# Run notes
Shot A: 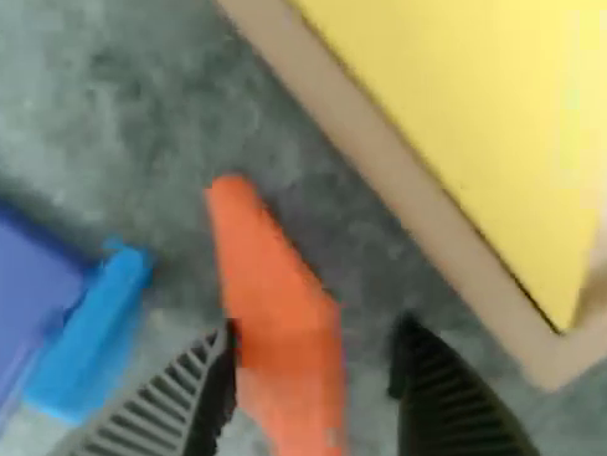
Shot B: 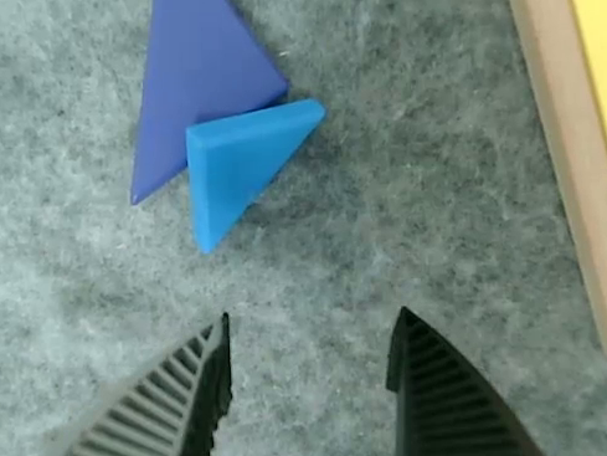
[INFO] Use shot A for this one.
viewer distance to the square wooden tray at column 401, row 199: 107mm
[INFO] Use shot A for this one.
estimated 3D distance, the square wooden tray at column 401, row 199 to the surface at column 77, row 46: 68mm
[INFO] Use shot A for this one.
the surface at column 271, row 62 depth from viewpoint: 102mm
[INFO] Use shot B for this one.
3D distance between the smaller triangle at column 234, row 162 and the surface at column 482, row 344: 86mm
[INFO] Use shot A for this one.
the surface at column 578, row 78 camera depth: 100mm
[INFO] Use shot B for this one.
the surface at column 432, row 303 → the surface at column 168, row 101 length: 88mm
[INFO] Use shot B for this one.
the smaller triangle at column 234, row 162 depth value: 134mm
